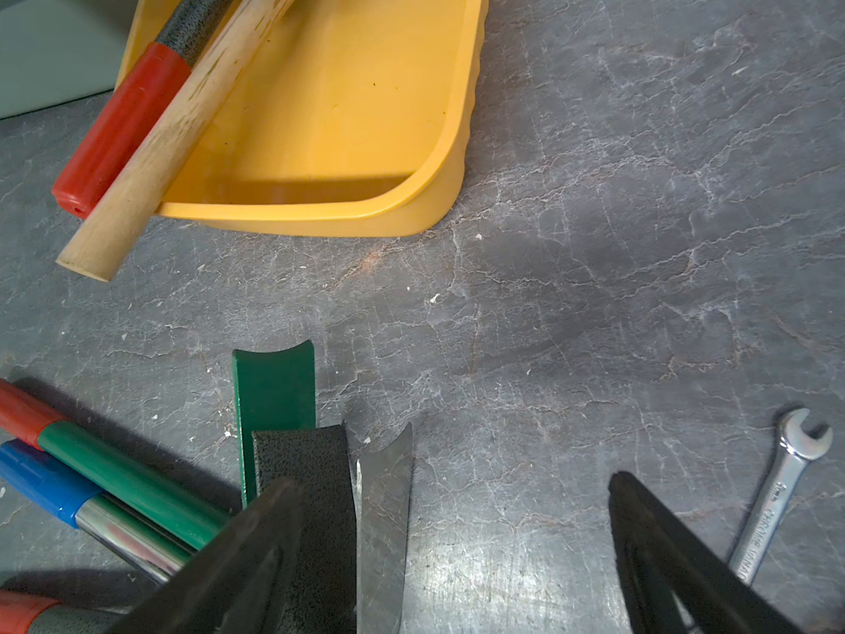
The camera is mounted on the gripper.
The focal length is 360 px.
**Question:** how far is the hand from the small wrench at <775, 494> at the finger tips
Use a full sentence.
**Answer:** The distance separating the small wrench at <775, 494> from the fingertips is 174 mm.

**Question:** How far is the wooden handle at <171, 132> from where the fingertips are? Use a full sentence.
**Answer:** The wooden handle at <171, 132> is located 247 mm from the end effector's fingertips.

